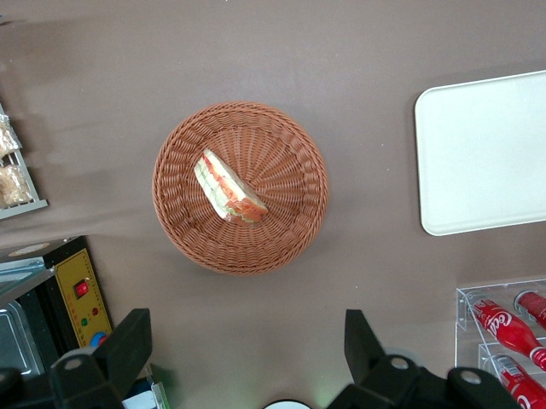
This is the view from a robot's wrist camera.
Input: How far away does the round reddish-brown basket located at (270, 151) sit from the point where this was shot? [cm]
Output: roughly 58 centimeters
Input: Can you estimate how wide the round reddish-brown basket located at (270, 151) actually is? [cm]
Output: roughly 29 centimeters
